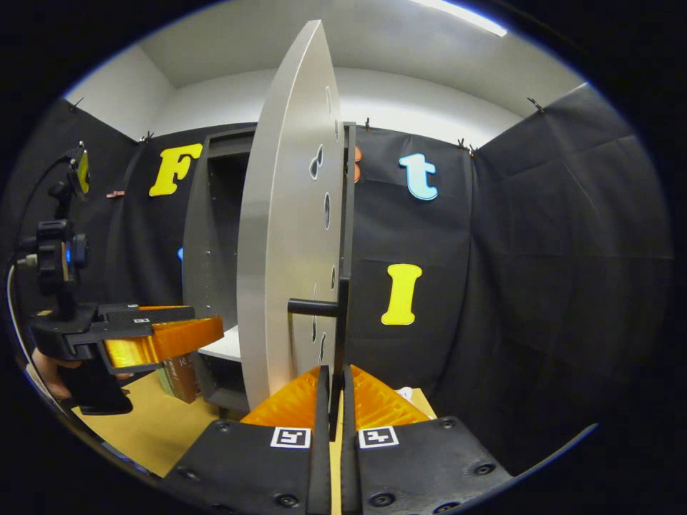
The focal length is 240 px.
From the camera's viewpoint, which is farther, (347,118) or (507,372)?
(347,118)

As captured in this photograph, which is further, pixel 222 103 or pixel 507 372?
pixel 222 103

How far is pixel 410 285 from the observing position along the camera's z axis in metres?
0.970

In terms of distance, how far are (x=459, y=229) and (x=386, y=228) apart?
0.373 metres

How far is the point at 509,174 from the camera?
75.1cm

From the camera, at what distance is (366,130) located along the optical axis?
0.970m

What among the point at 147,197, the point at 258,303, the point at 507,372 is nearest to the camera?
the point at 258,303

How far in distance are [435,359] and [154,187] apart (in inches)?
67.67

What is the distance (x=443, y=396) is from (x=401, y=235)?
1.017 m

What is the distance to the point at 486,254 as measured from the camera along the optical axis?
0.909 metres

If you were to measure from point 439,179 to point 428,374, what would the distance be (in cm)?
112.2

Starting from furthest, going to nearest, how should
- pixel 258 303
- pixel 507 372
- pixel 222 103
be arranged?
pixel 222 103
pixel 507 372
pixel 258 303

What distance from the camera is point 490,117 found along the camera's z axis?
119.8 centimetres

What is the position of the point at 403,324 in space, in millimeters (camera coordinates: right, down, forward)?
(277, 342, 970)

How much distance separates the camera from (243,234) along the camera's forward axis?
0.297ft

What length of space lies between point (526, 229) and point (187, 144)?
161.2cm

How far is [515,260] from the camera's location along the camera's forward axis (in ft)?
2.414

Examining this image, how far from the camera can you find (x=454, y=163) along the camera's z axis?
1011mm

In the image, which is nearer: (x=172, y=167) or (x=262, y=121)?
(x=262, y=121)

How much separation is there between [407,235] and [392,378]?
2.588 ft

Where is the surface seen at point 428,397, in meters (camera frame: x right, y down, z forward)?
(0.492, 0.886, 1.001)

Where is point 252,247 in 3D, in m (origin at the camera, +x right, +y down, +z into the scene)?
(-0.038, -0.005, 0.090)

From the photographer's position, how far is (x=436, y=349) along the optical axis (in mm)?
989
